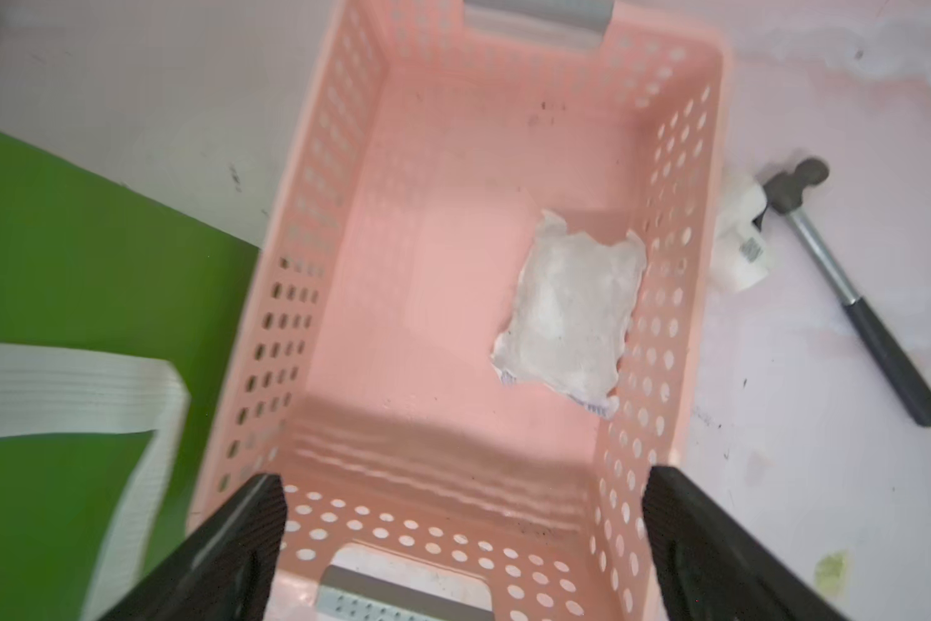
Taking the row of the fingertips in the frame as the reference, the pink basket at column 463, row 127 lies above it.
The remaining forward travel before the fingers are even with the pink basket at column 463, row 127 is 244 millimeters.
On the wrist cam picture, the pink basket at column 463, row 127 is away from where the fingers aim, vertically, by 29 millimeters up.
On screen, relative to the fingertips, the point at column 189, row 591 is lower.
